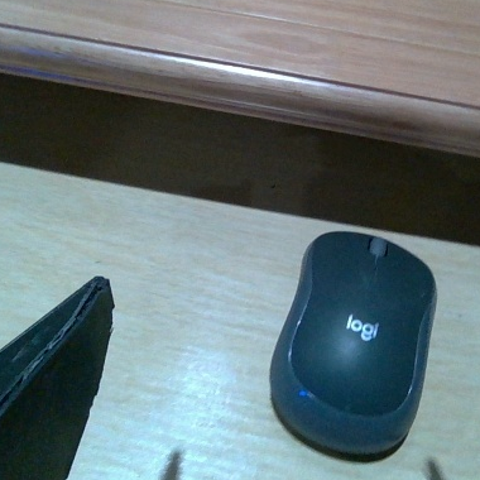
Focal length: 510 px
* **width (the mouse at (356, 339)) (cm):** 5.3
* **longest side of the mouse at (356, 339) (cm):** 8.4
